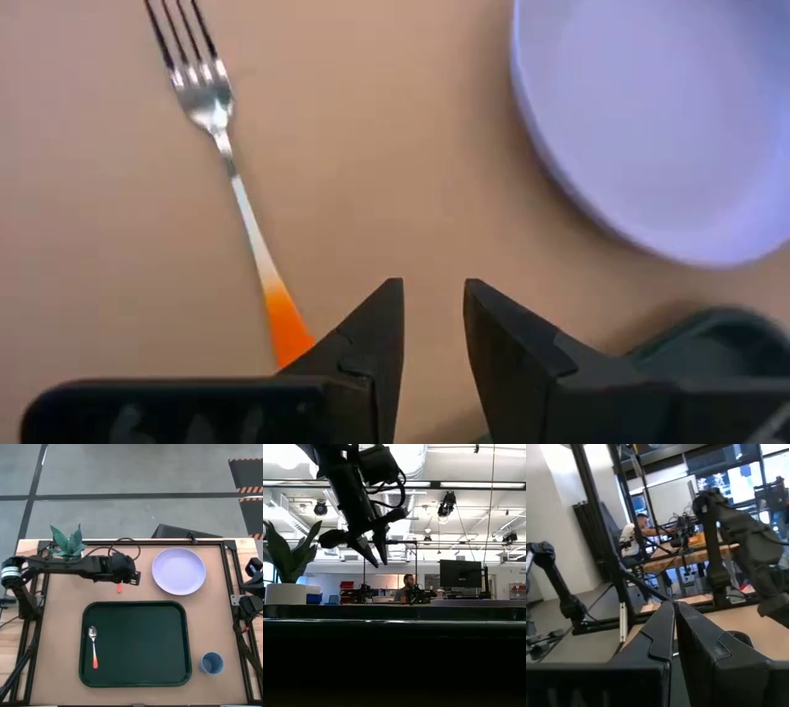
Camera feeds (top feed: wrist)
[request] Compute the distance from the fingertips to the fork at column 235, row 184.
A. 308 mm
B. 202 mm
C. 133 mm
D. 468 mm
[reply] C
